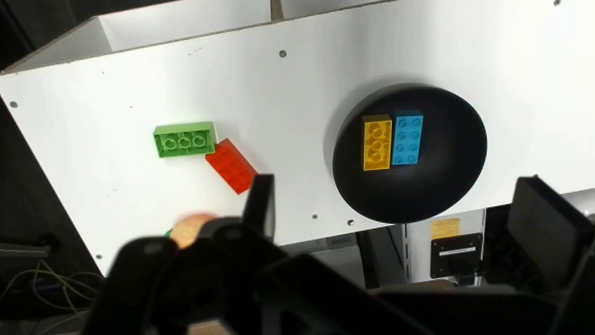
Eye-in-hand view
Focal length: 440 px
distance camera to the spot at pixel 465,298: 9 cm
the spot at pixel 100,168 depth: 54 cm
the red block at pixel 232,167 z-depth: 52 cm
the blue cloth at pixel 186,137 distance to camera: Blue cloth not visible
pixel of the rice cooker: No rice cooker visible
depth offset the yellow block at pixel 377,145 relative to the spot at pixel 573,303: 44 cm
